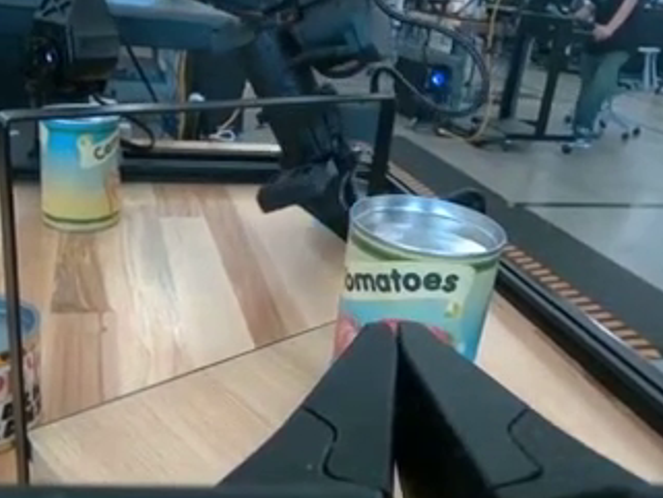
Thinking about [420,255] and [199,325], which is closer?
[420,255]

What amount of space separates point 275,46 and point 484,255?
13.99 inches

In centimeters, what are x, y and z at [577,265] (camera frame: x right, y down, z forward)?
(113.7, 7.7, 310.0)

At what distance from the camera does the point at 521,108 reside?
5204 mm

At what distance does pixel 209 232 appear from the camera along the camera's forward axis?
622 millimetres

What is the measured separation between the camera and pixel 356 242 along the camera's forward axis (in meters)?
0.278

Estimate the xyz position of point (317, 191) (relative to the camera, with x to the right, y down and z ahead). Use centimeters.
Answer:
(-1.2, -4.6, 53.9)

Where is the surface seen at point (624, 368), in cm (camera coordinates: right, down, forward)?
(19.6, 8.0, 44.8)

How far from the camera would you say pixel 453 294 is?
0.263m

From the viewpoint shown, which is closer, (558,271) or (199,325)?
(199,325)

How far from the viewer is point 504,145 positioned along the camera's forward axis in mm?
5134

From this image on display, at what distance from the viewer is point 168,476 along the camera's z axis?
0.256 metres

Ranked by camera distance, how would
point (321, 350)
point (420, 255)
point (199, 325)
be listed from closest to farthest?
1. point (420, 255)
2. point (321, 350)
3. point (199, 325)

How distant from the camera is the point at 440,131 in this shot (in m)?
5.038

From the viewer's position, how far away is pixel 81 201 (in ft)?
1.851

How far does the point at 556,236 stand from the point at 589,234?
0.226 m

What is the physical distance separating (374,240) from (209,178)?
52.0cm

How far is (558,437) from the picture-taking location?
0.067m

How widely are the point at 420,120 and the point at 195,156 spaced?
4.518 m

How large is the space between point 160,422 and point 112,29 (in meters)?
0.503

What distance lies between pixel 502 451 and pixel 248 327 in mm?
412

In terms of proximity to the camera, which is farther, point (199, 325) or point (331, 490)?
point (199, 325)

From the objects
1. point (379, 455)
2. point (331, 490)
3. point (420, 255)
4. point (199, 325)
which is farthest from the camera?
point (199, 325)
